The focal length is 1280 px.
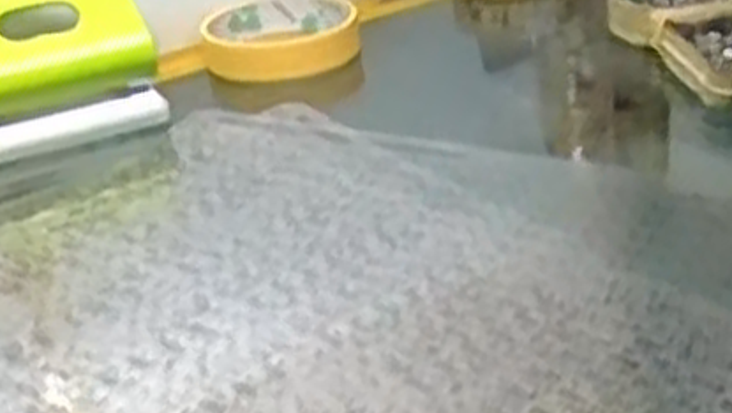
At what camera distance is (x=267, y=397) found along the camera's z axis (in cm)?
41.3

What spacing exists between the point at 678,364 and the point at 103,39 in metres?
0.380

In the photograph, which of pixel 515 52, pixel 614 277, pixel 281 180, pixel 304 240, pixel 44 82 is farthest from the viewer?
pixel 515 52

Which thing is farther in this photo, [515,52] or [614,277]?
[515,52]

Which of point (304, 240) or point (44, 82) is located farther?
point (44, 82)

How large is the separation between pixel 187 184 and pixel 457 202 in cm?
12.7

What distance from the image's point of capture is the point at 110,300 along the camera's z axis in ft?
1.601

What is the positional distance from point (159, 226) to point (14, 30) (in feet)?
0.538

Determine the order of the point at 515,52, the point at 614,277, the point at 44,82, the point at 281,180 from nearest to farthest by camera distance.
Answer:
the point at 614,277 → the point at 281,180 → the point at 44,82 → the point at 515,52

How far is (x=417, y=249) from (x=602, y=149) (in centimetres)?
50.1

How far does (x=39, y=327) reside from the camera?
474 millimetres

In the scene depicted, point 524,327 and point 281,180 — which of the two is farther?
point 281,180

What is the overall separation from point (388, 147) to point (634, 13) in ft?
0.588

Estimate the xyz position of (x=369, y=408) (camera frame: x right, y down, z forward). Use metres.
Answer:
(0.001, 0.064, 0.404)

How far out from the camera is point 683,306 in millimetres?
432

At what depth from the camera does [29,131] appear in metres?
0.640

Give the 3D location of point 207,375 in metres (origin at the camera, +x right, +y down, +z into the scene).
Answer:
(-0.053, 0.056, 0.431)

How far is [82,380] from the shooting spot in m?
0.438

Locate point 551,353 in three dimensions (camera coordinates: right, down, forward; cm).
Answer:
(6.1, 4.9, 41.8)

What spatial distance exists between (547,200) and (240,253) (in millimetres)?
127

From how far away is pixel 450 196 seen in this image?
0.538m

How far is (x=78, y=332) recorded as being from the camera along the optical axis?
46.8 cm

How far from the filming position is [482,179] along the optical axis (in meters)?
0.552
